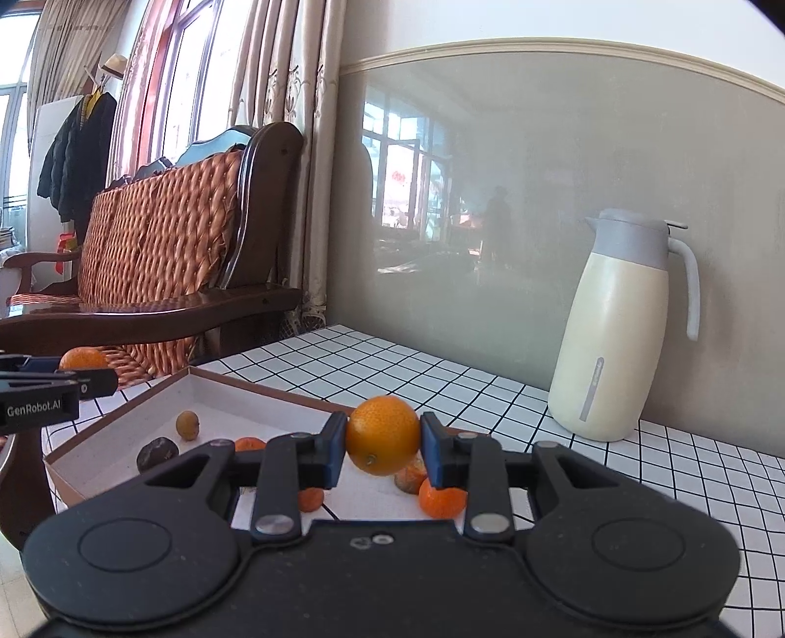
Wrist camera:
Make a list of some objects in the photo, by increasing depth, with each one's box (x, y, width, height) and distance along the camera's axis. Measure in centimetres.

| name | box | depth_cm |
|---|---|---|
| white cardboard tray | [45, 368, 381, 163] | 24.6 |
| dark wrinkled fruit | [136, 437, 43, 36] | 25.8 |
| small brown fruit | [176, 410, 23, 31] | 31.2 |
| cream thermos jug | [549, 209, 151, 232] | 35.4 |
| beige curtain | [229, 0, 117, 334] | 63.1 |
| wooden woven sofa | [0, 123, 302, 262] | 71.1 |
| beige curtain | [107, 0, 69, 184] | 137.3 |

